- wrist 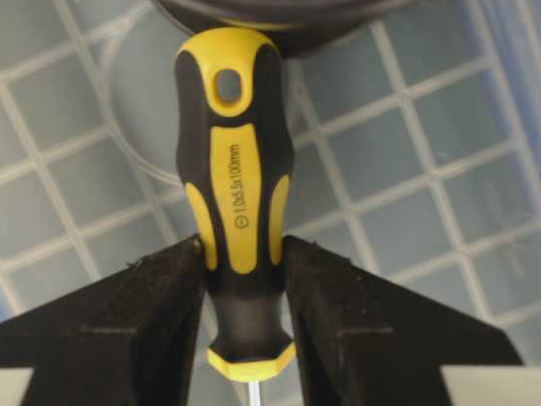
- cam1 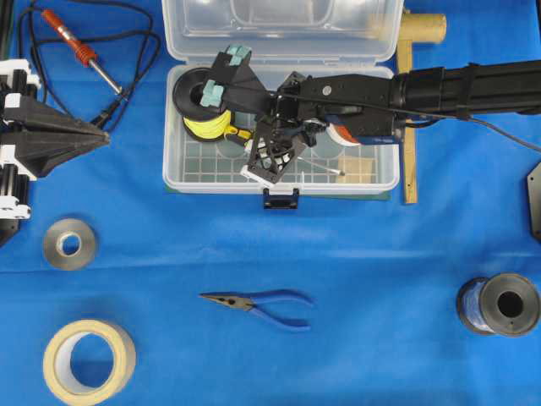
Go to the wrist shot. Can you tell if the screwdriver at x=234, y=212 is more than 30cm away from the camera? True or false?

False.

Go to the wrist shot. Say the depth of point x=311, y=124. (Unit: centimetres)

18.4

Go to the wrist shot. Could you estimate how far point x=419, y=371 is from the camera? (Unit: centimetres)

7.9

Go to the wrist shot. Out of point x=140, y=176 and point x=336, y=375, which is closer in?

point x=336, y=375

